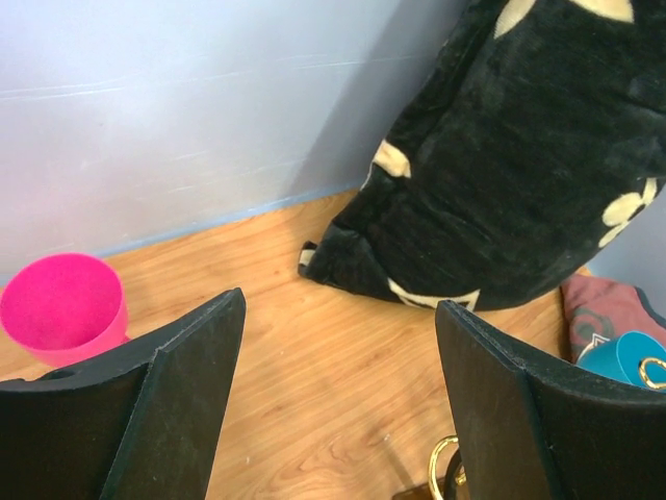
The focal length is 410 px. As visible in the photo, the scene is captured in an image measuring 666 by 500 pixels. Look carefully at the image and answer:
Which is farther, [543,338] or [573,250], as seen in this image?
[543,338]

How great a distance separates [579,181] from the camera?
0.383 metres

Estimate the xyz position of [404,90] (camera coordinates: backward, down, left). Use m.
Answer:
(-0.564, -0.228, -0.090)

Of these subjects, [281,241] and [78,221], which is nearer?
[78,221]

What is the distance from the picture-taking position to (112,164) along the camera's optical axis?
408mm

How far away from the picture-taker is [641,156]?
1.216 ft

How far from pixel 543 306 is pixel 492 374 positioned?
26.03 inches

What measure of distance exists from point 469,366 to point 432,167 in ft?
1.199

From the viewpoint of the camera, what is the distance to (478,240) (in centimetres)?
44.7

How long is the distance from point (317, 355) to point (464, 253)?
0.728ft

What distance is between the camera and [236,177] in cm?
52.6

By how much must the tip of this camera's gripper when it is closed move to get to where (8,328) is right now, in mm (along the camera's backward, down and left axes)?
(-143, 36, 240)

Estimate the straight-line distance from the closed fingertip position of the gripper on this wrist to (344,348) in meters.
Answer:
0.401

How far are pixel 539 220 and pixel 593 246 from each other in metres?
0.093

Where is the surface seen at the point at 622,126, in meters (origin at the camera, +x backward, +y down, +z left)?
(-0.355, -0.113, -0.251)

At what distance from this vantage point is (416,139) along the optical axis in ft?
1.483

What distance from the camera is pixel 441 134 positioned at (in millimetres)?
433

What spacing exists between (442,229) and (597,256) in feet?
1.624

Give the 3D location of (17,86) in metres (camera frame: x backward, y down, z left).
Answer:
(-0.306, -0.127, 0.245)

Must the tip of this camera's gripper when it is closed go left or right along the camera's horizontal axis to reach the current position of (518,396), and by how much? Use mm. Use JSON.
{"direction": "right", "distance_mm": 36}

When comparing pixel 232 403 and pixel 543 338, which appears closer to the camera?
pixel 232 403

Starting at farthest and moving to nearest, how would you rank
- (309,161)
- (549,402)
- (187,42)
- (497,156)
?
1. (309,161)
2. (497,156)
3. (187,42)
4. (549,402)

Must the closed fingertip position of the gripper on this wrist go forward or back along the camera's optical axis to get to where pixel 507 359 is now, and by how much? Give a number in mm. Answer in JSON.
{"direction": "back", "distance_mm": 60}

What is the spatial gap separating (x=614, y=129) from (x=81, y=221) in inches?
21.39

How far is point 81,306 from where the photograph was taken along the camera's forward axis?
1.189ft

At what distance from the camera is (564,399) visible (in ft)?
0.209

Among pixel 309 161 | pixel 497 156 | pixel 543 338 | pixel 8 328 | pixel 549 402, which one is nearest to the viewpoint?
pixel 549 402
